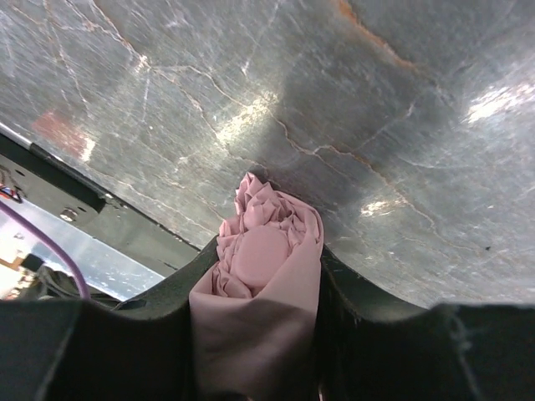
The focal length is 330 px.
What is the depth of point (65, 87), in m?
0.12
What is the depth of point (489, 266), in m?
0.12
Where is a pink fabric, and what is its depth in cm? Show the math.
Position in the image: (253, 304)
Opposite edges: (197, 283), (318, 291)
Size in the image = √((318 - 197)² + (291 - 283)²) = 121 px
Physical size ≈ 3.3 cm
Distance from the camera = focal length × physical size / size in the image = 330 × 3.3 / 121 = 9.0 cm
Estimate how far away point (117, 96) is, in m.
0.12
